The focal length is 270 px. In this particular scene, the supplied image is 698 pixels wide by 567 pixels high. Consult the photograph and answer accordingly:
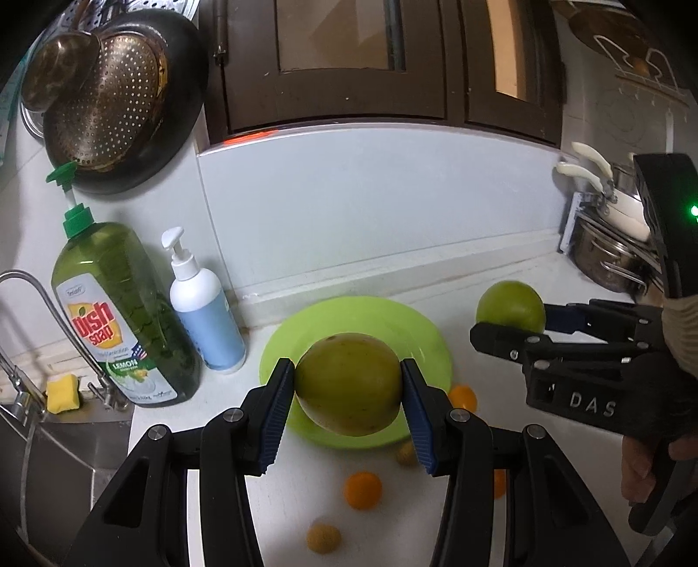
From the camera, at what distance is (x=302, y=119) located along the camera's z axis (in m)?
0.304

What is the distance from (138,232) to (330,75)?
0.327 meters

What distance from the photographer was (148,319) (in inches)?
8.29

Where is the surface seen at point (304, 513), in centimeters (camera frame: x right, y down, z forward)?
(-3.6, 19.1, 17.7)

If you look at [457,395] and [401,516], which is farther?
[457,395]

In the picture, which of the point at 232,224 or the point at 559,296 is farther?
the point at 559,296

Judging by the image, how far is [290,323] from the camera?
34.9 centimetres

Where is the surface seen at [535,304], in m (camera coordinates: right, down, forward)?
(0.114, 0.005, 0.133)

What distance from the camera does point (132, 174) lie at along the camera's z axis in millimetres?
198

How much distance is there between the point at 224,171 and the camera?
25.6cm

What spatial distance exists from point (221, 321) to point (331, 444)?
0.556 feet

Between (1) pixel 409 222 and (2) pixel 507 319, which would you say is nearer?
(2) pixel 507 319

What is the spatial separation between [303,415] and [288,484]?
7.4 cm

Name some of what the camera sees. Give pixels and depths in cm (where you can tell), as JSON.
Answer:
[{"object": "white pump bottle", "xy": [205, 314], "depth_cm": 24.7}, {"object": "yellow sponge", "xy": [63, 395]}, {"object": "tap", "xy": [59, 317]}, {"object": "green dish soap bottle", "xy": [118, 314], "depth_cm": 17.9}, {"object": "large yellow-green fruit", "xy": [348, 384], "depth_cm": 9.6}, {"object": "lime green plate", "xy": [419, 336], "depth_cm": 32.3}]

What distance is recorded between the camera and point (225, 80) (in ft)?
0.776

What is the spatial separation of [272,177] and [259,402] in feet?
0.884

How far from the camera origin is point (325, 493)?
194 millimetres

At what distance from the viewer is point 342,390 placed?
9.6 centimetres
